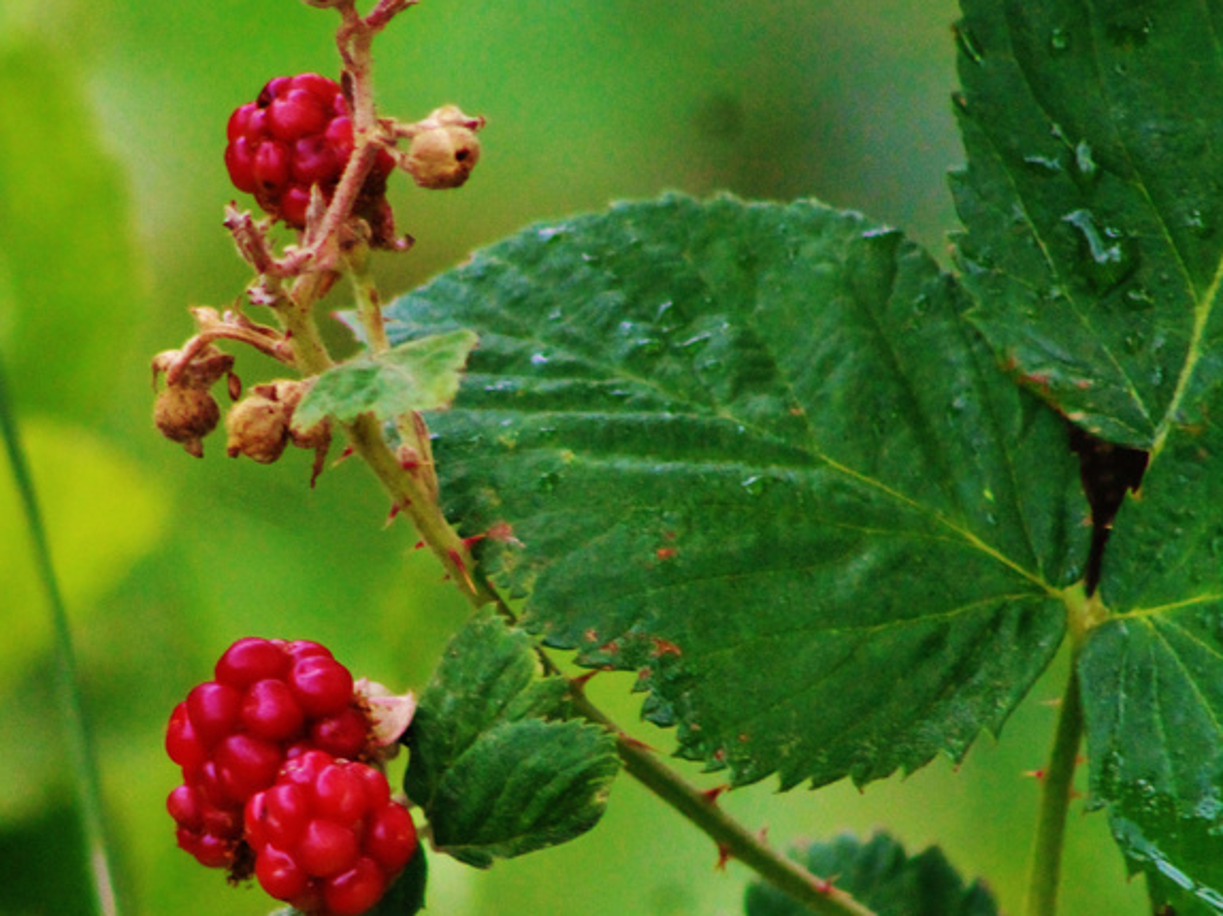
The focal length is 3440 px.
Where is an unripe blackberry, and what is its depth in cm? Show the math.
Location: (329, 836)
Opposite edges: (284, 763), (373, 908)
Size in pixels = √((373 - 284)² + (908 - 763)²) = 170 px
Real size ≈ 1.1 cm
Depth = focal length × real size / size in pixels = 3440 × 1.1 / 170 = 22.3 cm
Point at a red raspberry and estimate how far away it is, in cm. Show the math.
Location: (261, 750)
Opposite edges: (246, 638), (320, 912)
Size in pixels = √((320 - 246)² + (912 - 638)²) = 284 px
Real size ≈ 1.9 cm
Depth = focal length × real size / size in pixels = 3440 × 1.9 / 284 = 23.0 cm
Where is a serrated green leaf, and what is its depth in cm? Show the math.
Location: (757, 480)
Opposite edges: (446, 273), (1032, 674)
Size in pixels = √((1032 - 446)² + (674 - 273)²) = 710 px
Real size ≈ 4.9 cm
Depth = focal length × real size / size in pixels = 3440 × 4.9 / 710 = 23.7 cm
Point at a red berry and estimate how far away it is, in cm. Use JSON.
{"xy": [292, 143], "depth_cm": 23.0}
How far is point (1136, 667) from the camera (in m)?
0.236
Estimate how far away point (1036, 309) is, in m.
0.238
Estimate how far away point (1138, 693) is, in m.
0.235
